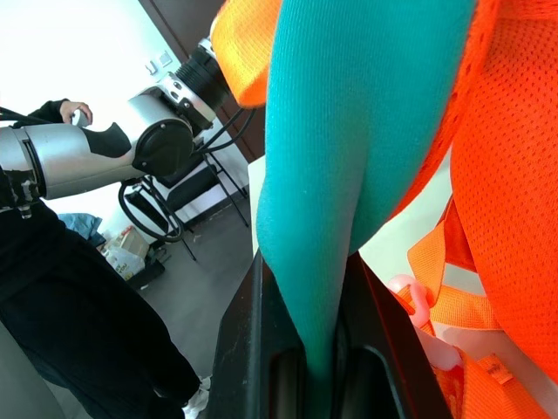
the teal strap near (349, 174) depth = 57 millimeters
